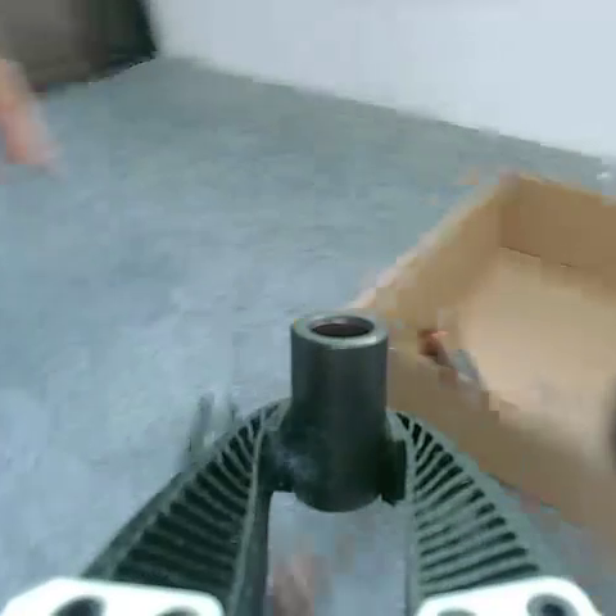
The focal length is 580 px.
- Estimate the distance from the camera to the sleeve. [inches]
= 4.0
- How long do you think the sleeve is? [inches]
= 1.5
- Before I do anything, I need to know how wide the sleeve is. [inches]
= 0.7
